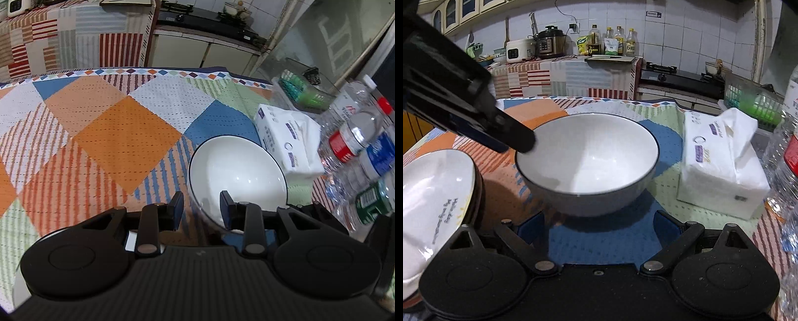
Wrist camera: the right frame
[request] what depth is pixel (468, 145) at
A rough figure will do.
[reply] ~27 centimeters
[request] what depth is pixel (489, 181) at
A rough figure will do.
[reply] ~20 centimeters
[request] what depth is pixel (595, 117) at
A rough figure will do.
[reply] ~20 centimeters
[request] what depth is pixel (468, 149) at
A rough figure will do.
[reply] ~26 centimeters
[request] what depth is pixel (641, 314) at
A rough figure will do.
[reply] ~4 centimeters
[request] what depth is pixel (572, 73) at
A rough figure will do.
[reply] ~106 centimeters
